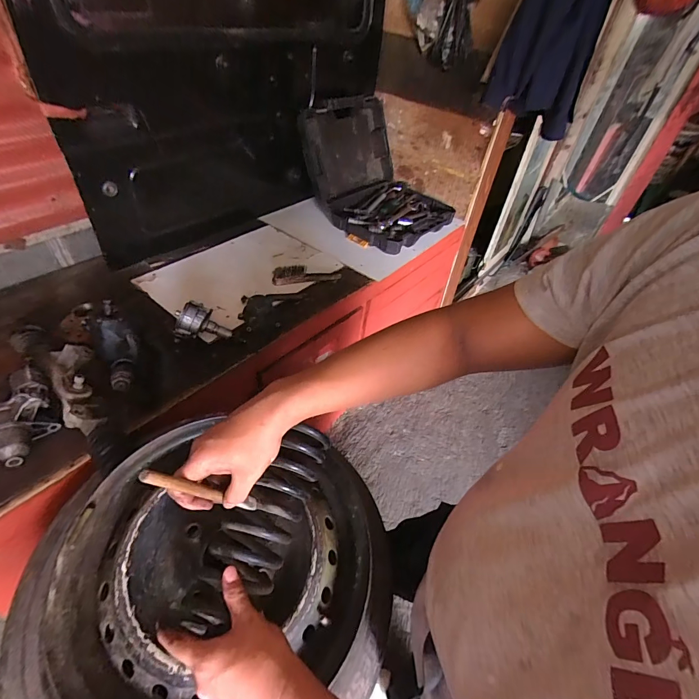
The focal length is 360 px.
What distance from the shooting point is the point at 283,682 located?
1.051 feet

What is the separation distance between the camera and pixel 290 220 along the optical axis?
1364 millimetres

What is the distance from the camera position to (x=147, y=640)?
0.40 m

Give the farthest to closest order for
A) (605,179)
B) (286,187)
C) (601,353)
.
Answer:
(605,179) > (286,187) > (601,353)

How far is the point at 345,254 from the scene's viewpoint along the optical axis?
1291mm

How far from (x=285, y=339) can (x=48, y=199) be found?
65.9cm

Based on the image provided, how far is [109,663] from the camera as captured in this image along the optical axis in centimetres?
41.6

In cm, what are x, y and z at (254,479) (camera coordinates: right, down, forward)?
(-9.5, 12.9, 36.3)

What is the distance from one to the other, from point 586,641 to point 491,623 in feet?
0.30

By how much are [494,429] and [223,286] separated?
125.9 centimetres

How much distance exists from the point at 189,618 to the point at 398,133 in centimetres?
162.1

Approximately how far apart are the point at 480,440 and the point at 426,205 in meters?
1.00

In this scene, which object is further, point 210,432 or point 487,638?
point 210,432

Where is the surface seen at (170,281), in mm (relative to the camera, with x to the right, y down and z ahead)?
(-508, -194, 1036)

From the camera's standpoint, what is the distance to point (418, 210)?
55.23 inches

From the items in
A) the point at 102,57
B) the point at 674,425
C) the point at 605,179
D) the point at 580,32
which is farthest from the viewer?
the point at 605,179

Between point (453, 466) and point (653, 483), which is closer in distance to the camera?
point (653, 483)

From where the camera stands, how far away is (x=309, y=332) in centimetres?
103.5

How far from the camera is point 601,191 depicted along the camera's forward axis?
209.3cm

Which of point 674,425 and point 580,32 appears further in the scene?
point 580,32

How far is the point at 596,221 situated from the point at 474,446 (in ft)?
5.38

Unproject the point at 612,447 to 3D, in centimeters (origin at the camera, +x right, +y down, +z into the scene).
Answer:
(15.3, 5.7, 21.2)

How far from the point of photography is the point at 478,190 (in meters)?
1.40
